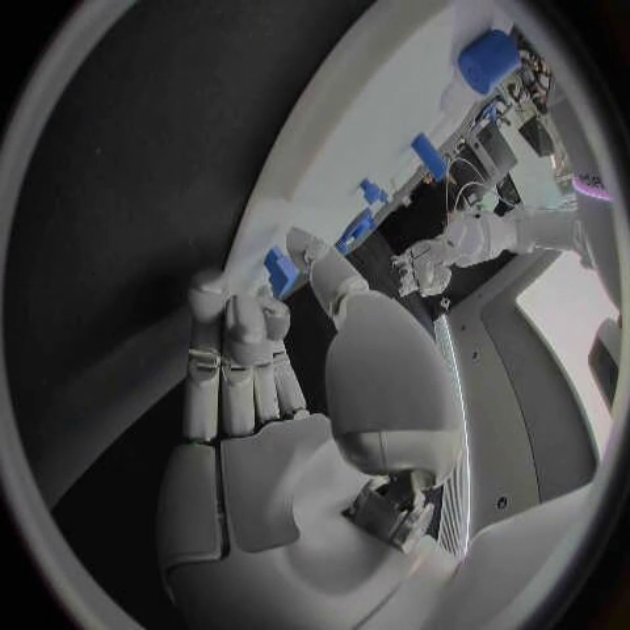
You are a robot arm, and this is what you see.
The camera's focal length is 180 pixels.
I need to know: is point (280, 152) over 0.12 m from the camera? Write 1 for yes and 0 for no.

0

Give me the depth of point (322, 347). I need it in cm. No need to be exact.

80 cm

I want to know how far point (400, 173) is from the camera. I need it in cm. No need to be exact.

20 cm

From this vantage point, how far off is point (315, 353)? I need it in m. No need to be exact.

0.77 m

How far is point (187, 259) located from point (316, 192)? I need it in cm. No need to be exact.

7 cm

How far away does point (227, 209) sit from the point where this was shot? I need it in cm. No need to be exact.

7 cm

